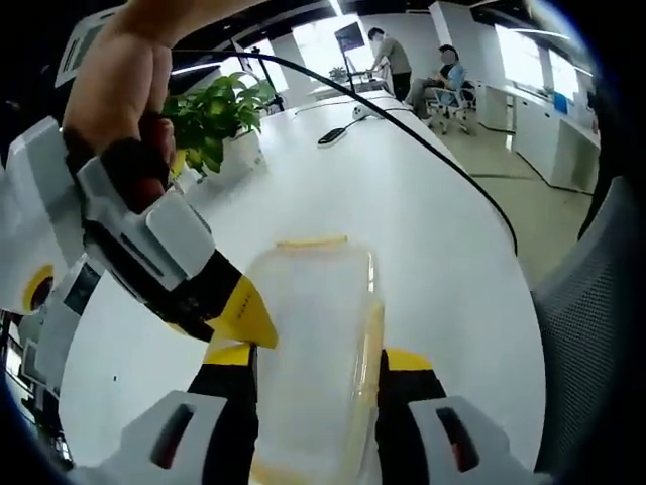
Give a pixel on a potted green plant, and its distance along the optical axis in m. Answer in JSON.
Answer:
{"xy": [217, 116], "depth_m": 0.389}

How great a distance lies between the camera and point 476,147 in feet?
6.156

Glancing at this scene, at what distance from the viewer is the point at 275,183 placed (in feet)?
1.464

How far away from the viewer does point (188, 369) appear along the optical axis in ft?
0.640

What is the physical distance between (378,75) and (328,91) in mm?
864

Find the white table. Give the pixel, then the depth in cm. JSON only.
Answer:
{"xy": [444, 263], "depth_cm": 20.2}

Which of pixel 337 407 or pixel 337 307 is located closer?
pixel 337 407

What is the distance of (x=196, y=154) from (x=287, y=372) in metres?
0.478

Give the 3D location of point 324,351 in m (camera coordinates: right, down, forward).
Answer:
(0.004, 0.092, 0.180)

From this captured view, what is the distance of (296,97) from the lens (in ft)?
14.400

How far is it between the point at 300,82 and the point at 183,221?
5825mm

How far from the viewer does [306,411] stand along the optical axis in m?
0.143

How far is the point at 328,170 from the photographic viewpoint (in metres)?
0.417

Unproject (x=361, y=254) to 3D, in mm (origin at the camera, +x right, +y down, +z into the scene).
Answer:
(48, 4, 245)

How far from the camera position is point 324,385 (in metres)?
0.157

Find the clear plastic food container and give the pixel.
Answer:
(313,344)

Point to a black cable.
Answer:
(424, 141)

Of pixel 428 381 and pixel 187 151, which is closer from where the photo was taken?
pixel 428 381

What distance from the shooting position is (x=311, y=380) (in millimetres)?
163

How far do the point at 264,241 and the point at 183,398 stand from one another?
0.275m

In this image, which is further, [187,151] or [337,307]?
[187,151]

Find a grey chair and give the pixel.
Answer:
(596, 333)
